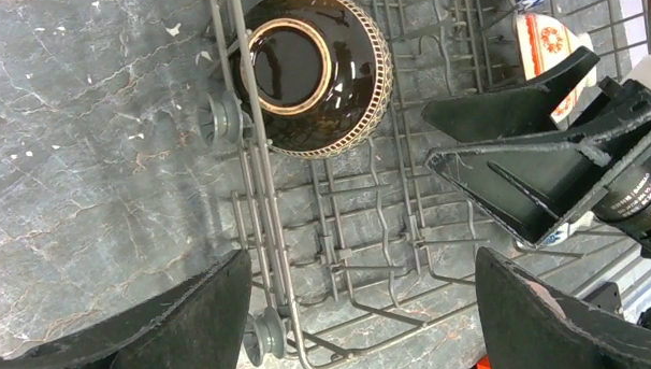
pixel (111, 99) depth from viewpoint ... 30.5 centimetres.
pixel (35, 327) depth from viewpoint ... 27.8 centimetres.
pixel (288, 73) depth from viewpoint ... 26.7 centimetres.
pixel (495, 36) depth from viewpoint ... 47.2 centimetres.
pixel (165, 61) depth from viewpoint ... 32.2 centimetres.
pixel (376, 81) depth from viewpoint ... 28.2 centimetres.
